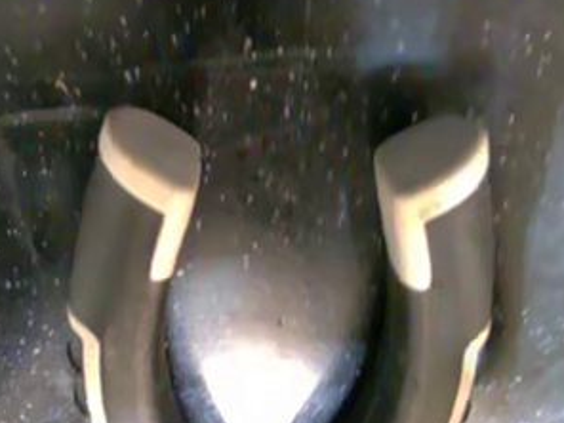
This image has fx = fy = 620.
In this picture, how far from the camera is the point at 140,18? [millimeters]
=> 75
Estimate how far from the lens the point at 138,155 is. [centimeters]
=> 6.7
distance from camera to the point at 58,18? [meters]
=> 0.074
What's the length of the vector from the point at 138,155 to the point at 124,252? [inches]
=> 0.5
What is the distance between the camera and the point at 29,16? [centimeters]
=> 7.4
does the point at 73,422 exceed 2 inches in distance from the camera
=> yes
